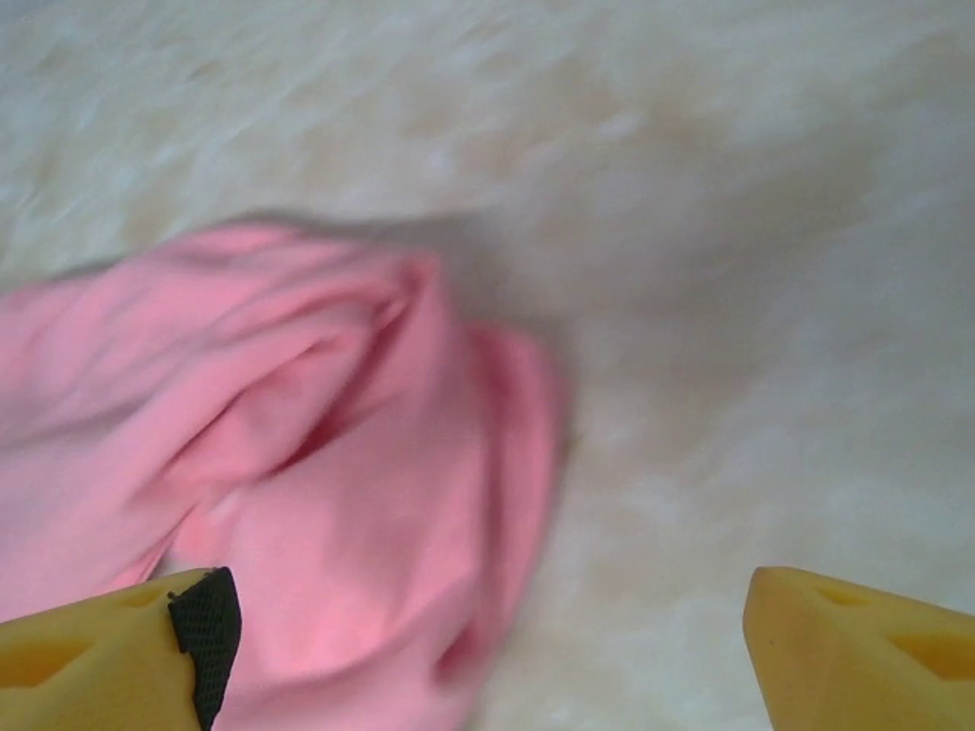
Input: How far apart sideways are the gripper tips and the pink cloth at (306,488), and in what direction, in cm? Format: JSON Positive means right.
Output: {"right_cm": -5.9}
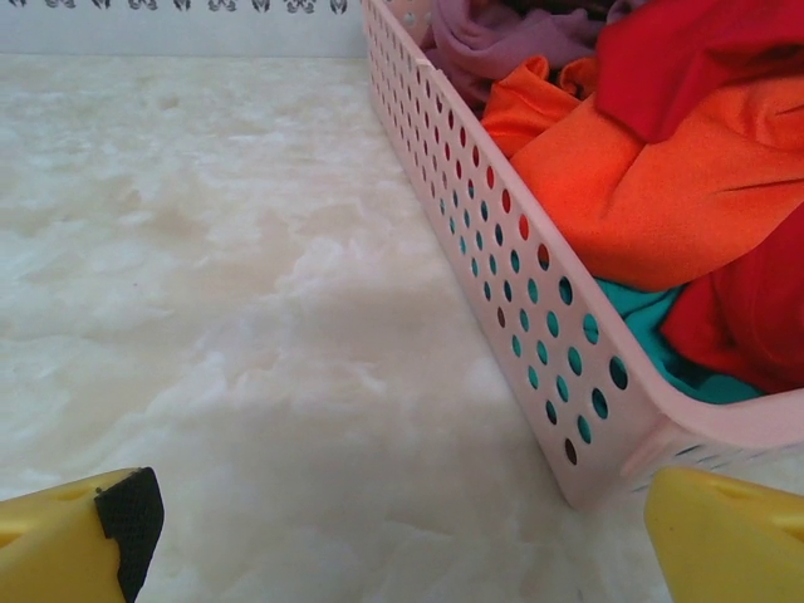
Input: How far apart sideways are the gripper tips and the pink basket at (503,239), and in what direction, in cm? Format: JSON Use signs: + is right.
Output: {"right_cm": 3.6}
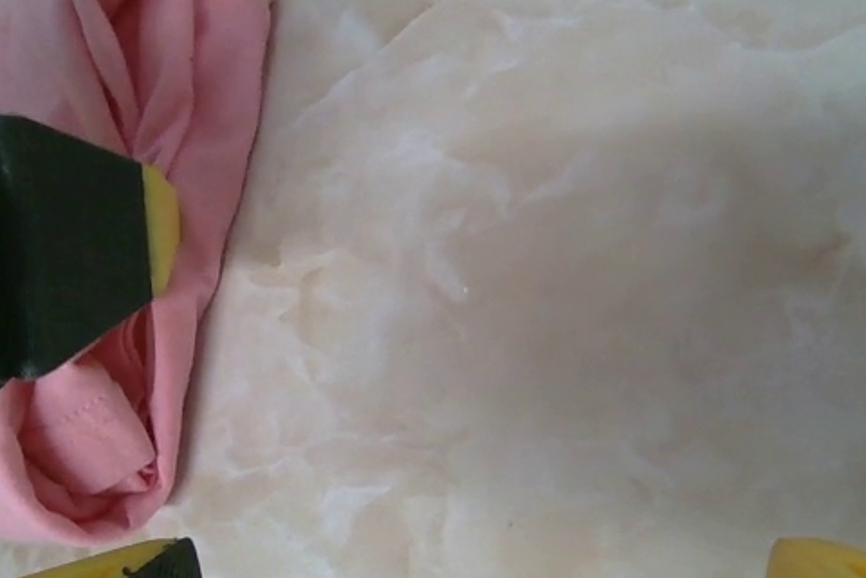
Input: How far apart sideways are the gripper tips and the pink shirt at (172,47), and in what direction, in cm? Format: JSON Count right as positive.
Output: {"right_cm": -10.1}
